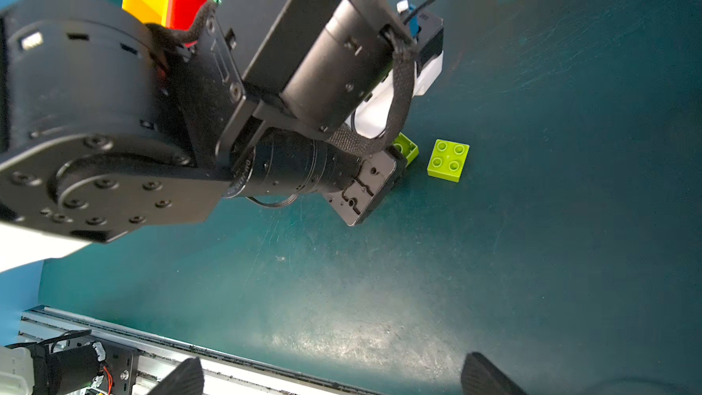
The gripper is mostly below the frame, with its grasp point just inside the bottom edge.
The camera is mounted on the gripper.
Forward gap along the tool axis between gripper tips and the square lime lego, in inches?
8.2 inches

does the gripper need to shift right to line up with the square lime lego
yes

